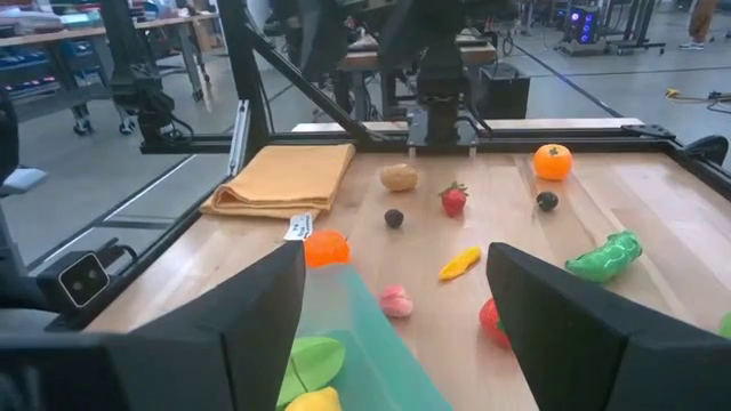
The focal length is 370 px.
- Can you tell if your hand is to the right of the strawberry @ (452, 195)?
- No.
- are the fingers sitting to the right of the green pepper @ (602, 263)?
- No.
- On the screen, to get to the strawberry @ (452, 195), which vertical direction does the green pepper need to take?
- Up.
